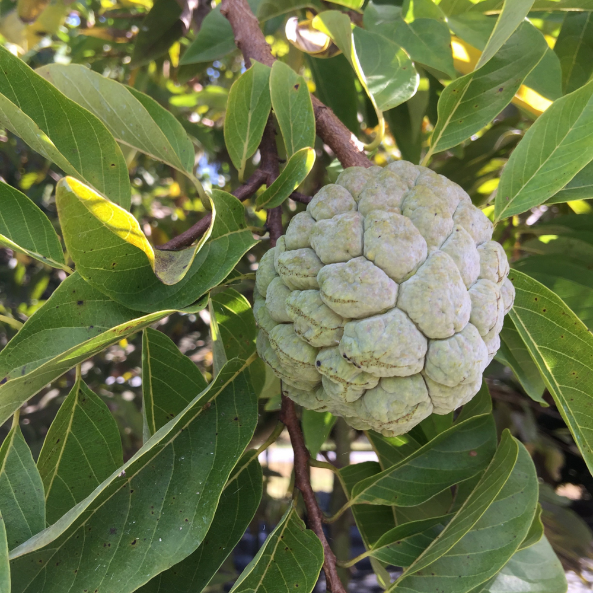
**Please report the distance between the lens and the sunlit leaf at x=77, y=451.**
30 cm

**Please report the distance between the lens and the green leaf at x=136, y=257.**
26 cm

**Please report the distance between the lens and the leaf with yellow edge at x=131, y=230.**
24 cm

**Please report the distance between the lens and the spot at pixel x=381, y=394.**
26 cm

